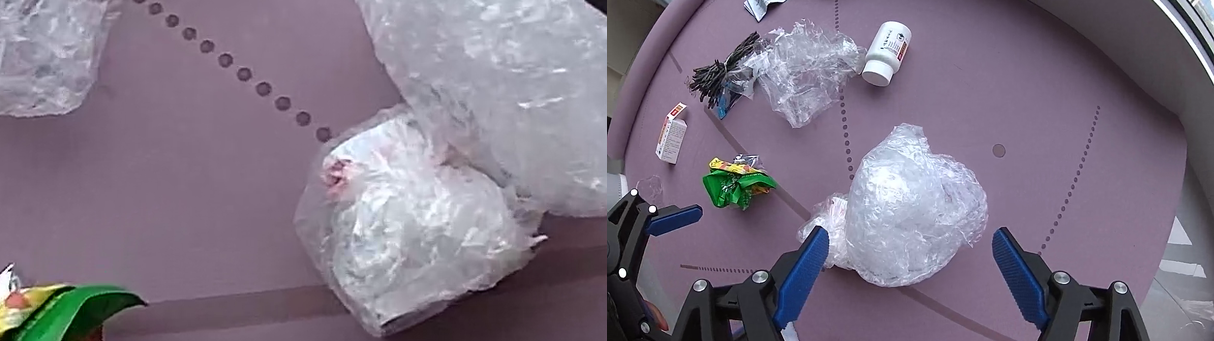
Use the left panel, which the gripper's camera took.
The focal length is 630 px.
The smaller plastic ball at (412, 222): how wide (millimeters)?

63 millimeters

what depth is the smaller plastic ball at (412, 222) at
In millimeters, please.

193 millimeters

